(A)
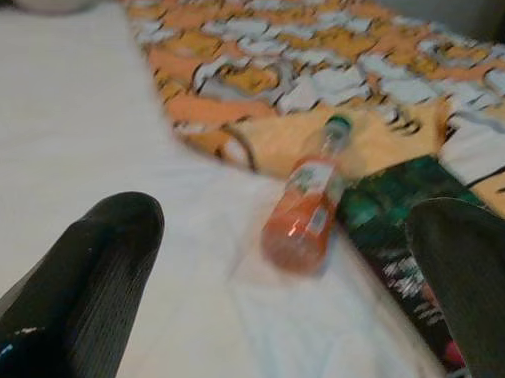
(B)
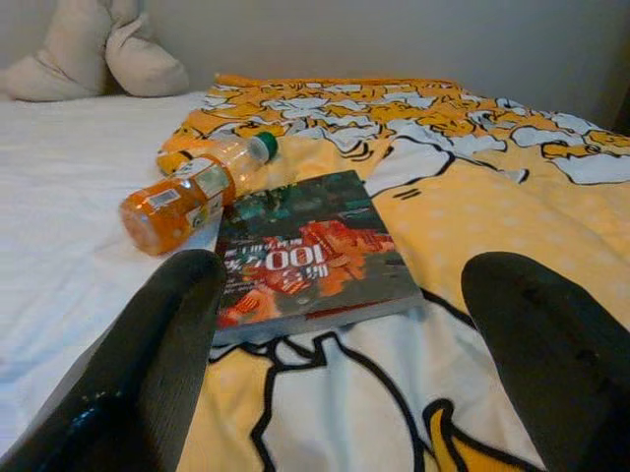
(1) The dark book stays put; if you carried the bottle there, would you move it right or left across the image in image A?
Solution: right
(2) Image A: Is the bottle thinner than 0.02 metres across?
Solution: no
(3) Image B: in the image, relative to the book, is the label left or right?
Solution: left
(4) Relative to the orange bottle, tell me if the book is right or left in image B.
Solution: right
